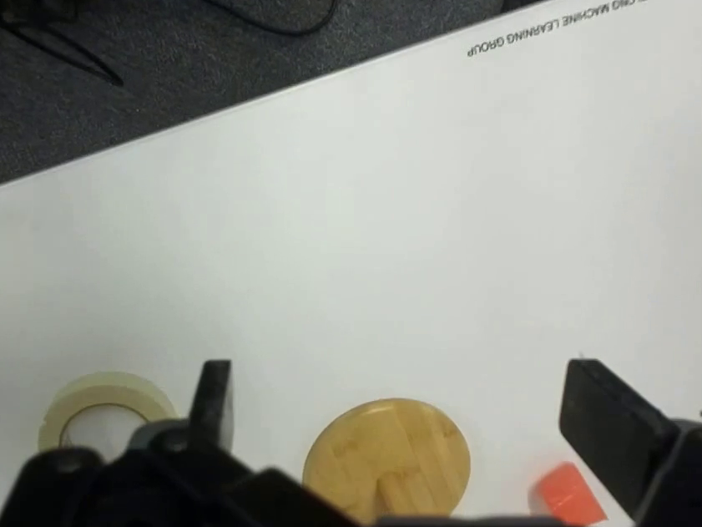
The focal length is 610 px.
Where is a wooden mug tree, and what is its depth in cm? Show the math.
Pixel: (387, 451)
Opposite edges: (303, 470), (469, 451)
Size in the image = sqrt((469 - 303)^2 + (470 - 451)^2) = 167 px
Real size: about 16.1 cm
Depth = focal length * real size / size in the image = 610 * 16.1 / 167 = 58.8 cm
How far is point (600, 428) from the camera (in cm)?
14.0
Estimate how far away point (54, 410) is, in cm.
50.6
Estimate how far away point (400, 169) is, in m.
0.50
